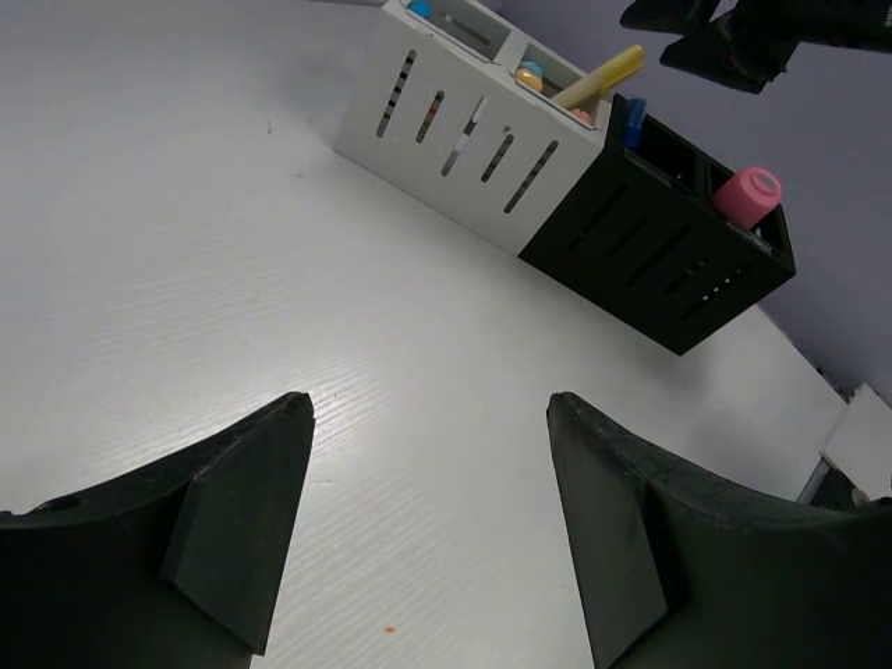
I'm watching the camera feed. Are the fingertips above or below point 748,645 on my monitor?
above
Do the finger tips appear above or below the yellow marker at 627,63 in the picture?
below
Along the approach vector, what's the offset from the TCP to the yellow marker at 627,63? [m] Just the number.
0.361
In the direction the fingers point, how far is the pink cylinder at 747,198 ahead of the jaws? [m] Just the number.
0.283
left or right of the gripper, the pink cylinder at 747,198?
right
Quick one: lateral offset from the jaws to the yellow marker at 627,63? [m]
right 0.148
